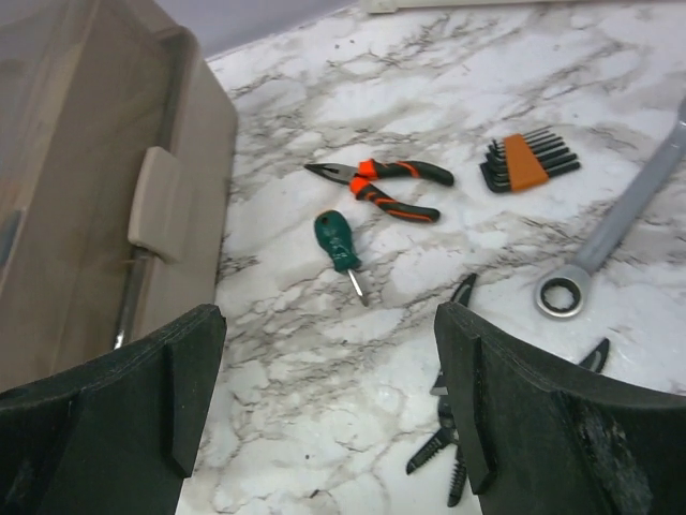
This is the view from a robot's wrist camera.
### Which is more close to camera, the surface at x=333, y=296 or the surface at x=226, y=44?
The surface at x=333, y=296

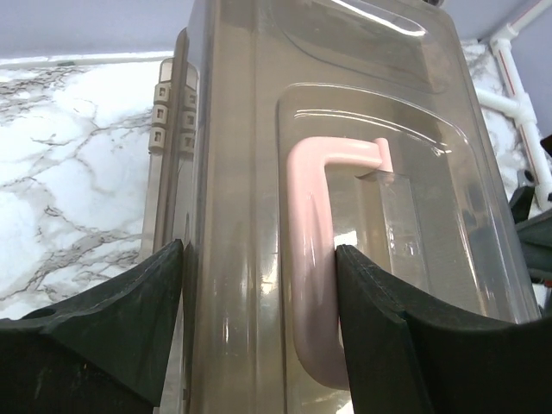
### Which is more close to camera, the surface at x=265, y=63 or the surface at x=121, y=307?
The surface at x=121, y=307

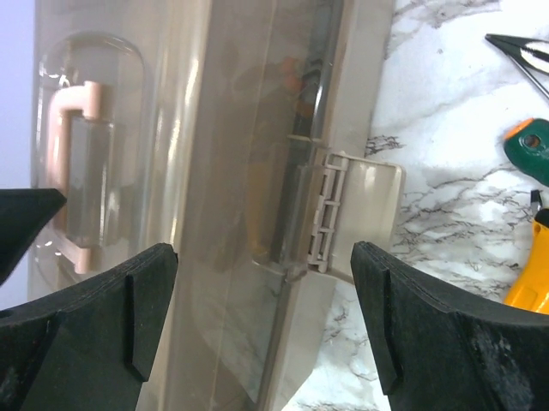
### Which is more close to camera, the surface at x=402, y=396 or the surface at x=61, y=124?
The surface at x=402, y=396

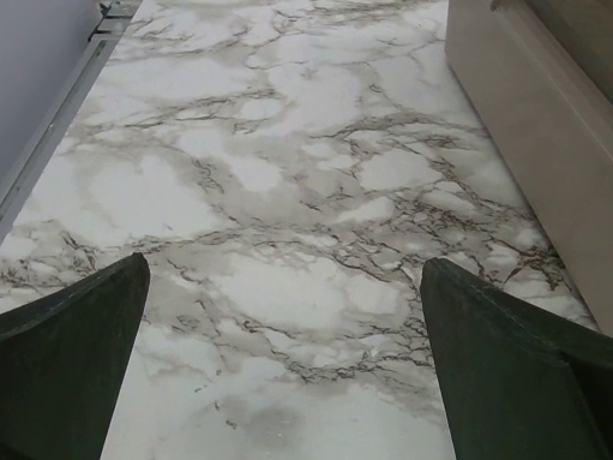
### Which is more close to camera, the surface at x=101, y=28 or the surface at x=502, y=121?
The surface at x=502, y=121

